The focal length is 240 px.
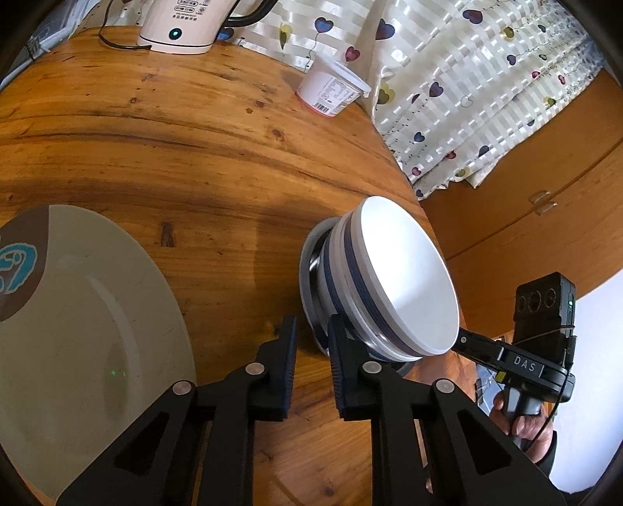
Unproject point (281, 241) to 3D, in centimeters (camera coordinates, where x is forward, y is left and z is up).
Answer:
(18.9, 2.3, 1.6)

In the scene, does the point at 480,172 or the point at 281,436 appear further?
the point at 480,172

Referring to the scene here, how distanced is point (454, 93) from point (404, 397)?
0.96 m

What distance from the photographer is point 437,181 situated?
34.30 inches

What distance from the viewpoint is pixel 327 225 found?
159 mm

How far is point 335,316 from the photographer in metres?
0.12

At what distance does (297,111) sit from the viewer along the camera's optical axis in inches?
12.28

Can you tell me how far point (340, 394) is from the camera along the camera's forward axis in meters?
0.07

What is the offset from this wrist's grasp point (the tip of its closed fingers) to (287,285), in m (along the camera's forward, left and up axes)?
(0.044, 0.016, 0.017)

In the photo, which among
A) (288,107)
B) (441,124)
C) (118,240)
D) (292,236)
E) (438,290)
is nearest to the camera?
(118,240)

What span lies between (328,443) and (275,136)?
0.30 metres

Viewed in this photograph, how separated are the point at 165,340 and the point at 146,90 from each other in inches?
10.26

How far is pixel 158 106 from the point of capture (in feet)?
0.54

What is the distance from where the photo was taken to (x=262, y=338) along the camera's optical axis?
14.6cm

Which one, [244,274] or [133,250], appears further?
[244,274]

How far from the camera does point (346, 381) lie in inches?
2.89

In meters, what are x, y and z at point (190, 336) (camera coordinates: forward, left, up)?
(0.119, 0.068, -0.043)

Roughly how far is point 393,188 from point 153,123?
36.6 centimetres

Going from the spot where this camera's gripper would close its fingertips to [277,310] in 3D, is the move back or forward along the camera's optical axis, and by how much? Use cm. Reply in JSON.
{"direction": "forward", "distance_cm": 3.1}

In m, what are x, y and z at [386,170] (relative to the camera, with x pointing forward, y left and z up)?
(0.404, -0.141, 0.167)

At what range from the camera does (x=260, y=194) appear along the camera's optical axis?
0.645 ft

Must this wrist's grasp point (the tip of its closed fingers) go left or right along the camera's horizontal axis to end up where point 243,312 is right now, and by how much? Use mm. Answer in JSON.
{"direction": "left", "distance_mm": 42}

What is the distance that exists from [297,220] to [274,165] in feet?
0.22

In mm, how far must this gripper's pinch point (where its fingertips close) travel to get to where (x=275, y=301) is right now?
41

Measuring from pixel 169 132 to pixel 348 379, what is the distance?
226 millimetres

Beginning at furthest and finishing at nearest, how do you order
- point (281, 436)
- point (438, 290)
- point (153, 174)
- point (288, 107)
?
point (288, 107), point (438, 290), point (153, 174), point (281, 436)

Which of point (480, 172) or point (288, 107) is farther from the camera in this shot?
point (480, 172)
